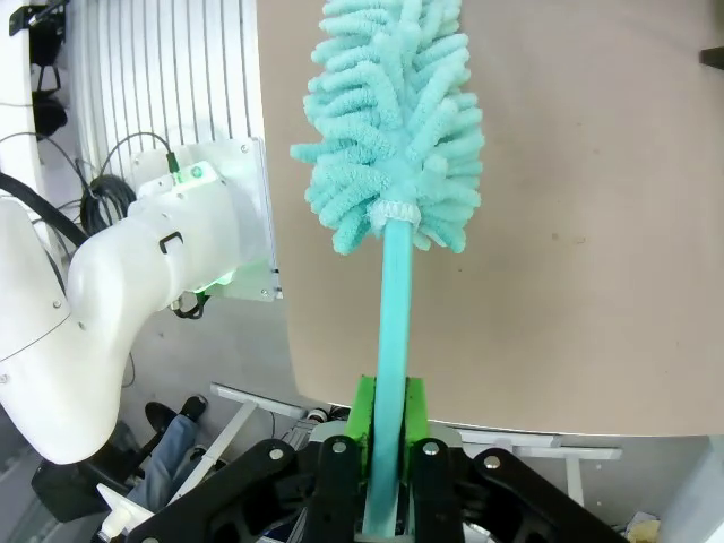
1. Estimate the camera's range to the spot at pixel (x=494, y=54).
272 millimetres
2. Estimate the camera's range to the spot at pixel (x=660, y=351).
312 millimetres
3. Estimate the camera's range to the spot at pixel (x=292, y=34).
321 millimetres
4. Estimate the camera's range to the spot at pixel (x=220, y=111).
475 millimetres
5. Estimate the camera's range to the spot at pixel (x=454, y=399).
423 millimetres
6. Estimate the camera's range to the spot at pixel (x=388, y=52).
137 millimetres
